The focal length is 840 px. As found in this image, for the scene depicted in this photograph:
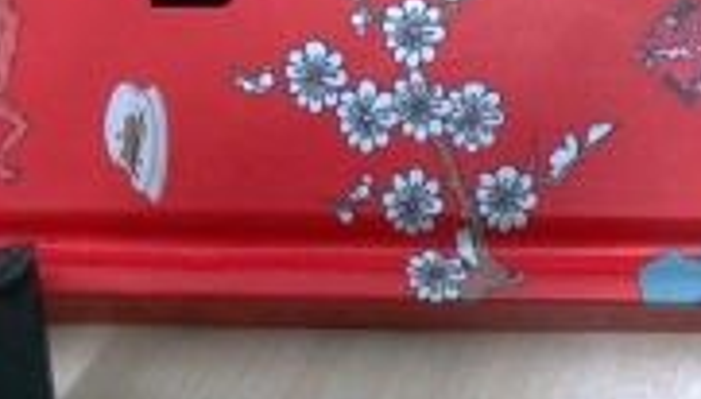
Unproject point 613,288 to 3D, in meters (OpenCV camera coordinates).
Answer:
(0.027, 0.009, 0.086)

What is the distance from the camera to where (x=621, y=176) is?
8.9 cm

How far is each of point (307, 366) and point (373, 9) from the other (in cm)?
4.0

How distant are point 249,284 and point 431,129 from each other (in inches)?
1.00

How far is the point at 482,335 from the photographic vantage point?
3.61 inches

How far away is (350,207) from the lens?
90mm

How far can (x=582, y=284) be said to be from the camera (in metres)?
0.086

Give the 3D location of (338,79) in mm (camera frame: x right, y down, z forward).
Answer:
(-1, -13, 91)

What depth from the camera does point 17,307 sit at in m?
0.078

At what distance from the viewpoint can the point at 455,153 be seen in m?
0.090

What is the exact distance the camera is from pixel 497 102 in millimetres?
90

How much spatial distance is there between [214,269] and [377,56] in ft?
0.094

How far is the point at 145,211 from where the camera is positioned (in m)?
0.091

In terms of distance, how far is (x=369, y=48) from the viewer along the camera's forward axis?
3.60 inches

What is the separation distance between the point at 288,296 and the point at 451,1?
0.119 feet

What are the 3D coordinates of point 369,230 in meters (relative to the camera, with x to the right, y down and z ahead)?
(0.002, 0.003, 0.090)

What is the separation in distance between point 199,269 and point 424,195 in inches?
0.98
